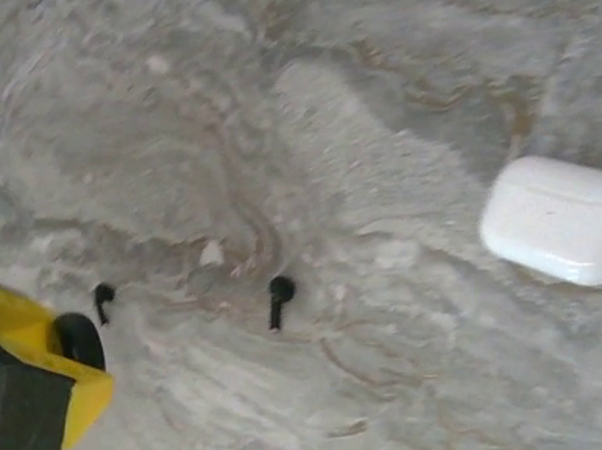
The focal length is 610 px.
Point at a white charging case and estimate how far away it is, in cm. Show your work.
Pixel: (565, 220)
Edge pixels: (548, 275), (584, 167)
Span in pixels = sqrt((584 - 548)^2 + (275 - 167)^2) = 114 px
True span: about 4.5 cm
Depth = focal length * true span / span in pixels = 610 * 4.5 / 114 = 24.1 cm
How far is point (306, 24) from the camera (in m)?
0.377
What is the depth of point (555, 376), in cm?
24.8
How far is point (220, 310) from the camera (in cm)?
38.6
